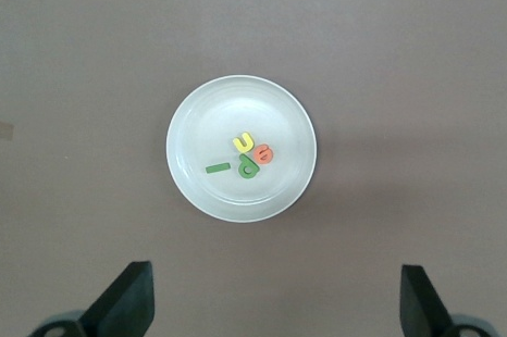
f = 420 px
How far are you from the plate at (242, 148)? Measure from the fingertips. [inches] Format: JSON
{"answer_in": 16.4}
